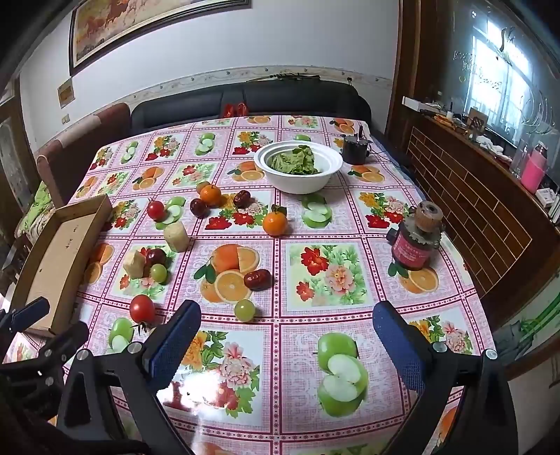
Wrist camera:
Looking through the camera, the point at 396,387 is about 15.1 centimetres away.
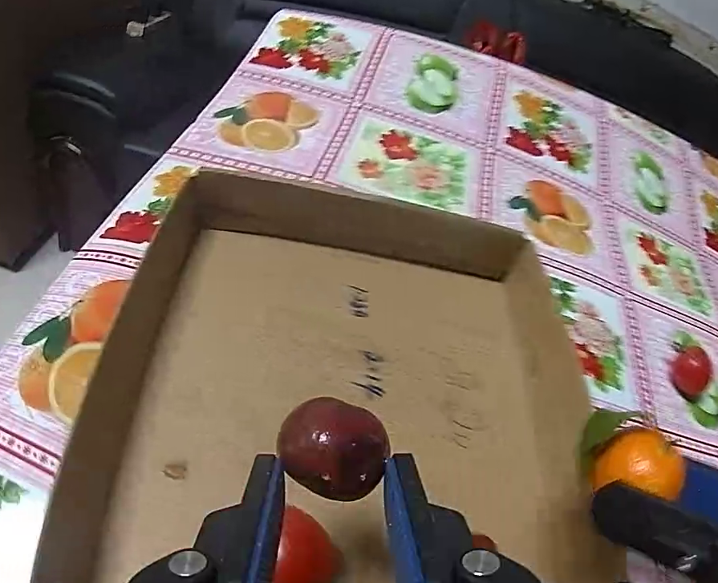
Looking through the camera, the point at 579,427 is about 20.5 centimetres away.
